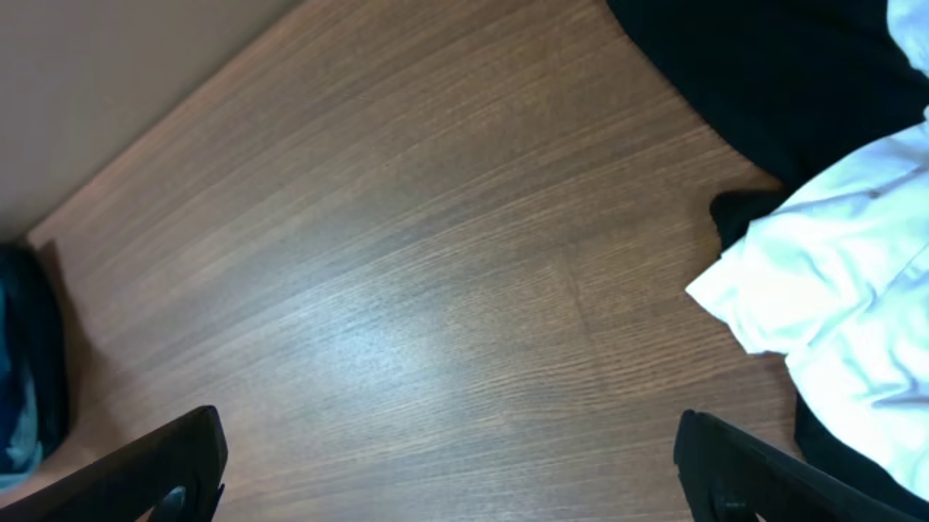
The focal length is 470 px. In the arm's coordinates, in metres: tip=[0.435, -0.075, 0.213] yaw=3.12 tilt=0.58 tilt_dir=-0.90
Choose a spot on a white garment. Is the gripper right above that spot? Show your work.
White garment: at (815, 289)
Going straight down, the gripper lands at: (596, 317)
Offset right in the image ≈ 0.110 m
Offset up in the image ≈ 0.021 m
Image right, in the arm's axes = (cos(yaw), sin(yaw)) = (cos(3.12), sin(3.12)) = (-1.000, 0.022)
Image up, in the arm's axes = (-sin(yaw), cos(yaw)) = (-0.022, -1.000)
Move = offset right * image right + offset up * image up = 0.110 * (-1.000, 0.022) + 0.021 * (-0.022, -1.000) = (-0.110, -0.019) m
Target = tip + move = (0.435, -0.075) + (-0.110, -0.019) = (0.325, -0.094) m
Distance to move = sqrt((-0.110)^2 + (-0.019)^2) = 0.112 m
Lined up (within 0.02 m)? 0.112 >= 0.02, so no
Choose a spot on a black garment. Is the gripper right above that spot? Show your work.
Black garment: at (791, 71)
Going straight down, the gripper lands at: (596, 317)
Offset right in the image ≈ 0.101 m
Offset up in the image ≈ 0.135 m
Image right, in the arm's axes = (cos(yaw), sin(yaw)) = (cos(3.12), sin(3.12)) = (-1.000, 0.022)
Image up, in the arm's axes = (-sin(yaw), cos(yaw)) = (-0.022, -1.000)
Move = offset right * image right + offset up * image up = 0.101 * (-1.000, 0.022) + 0.135 * (-0.022, -1.000) = (-0.104, -0.133) m
Target = tip + move = (0.435, -0.075) + (-0.104, -0.133) = (0.331, -0.208) m
Distance to move = sqrt((-0.104)^2 + (-0.133)^2) = 0.169 m
Lined up (within 0.02 m)? 0.169 >= 0.02, so no
